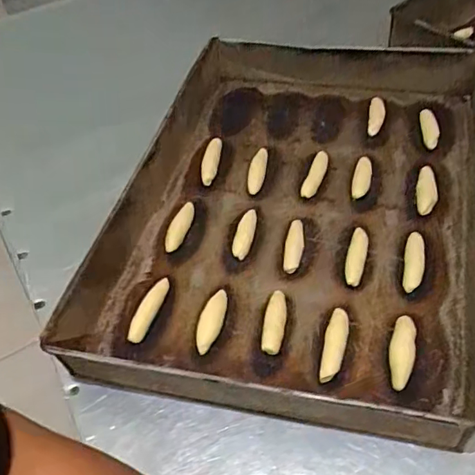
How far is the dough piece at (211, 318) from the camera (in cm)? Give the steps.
Edges: (222, 288), (200, 355)
Actual size ≈ 6.7 cm
Size in the image = √((222 − 200)² + (355 − 288)²) = 71 px
Focal length ≈ 510 px
Distance from the camera = focal length × actual size ÷ size in the image = 510 × 6.7 ÷ 71 = 48.1 cm
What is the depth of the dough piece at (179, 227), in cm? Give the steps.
Edges: (192, 202), (166, 253)
Actual size ≈ 6.3 cm
Size in the image = √((192 − 166)² + (253 − 202)²) = 57 px
Distance from the camera = focal length × actual size ÷ size in the image = 510 × 6.3 ÷ 57 = 56.4 cm
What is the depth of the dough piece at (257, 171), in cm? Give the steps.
Edges: (261, 148), (253, 195)
Actual size ≈ 5.7 cm
Size in the image = √((261 − 253)² + (195 − 148)²) = 48 px
Distance from the camera = focal length × actual size ÷ size in the image = 510 × 5.7 ÷ 48 = 60.6 cm
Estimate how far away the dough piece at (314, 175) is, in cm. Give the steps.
Edges: (326, 152), (305, 199)
Actual size ≈ 6.0 cm
Size in the image = √((326 − 305)² + (199 − 152)²) = 51 px
Distance from the camera = focal length × actual size ÷ size in the image = 510 × 6.0 ÷ 51 = 60.0 cm
